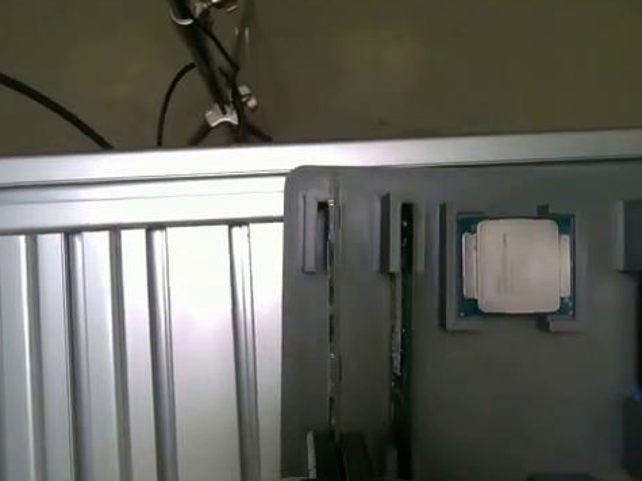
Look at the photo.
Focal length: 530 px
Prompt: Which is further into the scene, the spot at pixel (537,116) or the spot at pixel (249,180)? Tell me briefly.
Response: The spot at pixel (537,116), by depth.

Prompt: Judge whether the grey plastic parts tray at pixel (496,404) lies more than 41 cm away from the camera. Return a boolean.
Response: False

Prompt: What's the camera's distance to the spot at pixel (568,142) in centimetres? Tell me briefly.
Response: 26.7 cm or so.

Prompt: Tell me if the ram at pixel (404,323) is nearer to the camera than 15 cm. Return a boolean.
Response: False

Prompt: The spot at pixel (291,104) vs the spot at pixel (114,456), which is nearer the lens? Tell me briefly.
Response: Should be the spot at pixel (114,456).

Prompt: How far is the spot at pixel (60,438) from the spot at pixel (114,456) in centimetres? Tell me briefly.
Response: approx 2.7 cm

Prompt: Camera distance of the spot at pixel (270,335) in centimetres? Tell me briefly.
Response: Close to 25.4 cm.

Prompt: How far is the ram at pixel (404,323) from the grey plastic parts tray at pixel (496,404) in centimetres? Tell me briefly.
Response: 6.0 cm

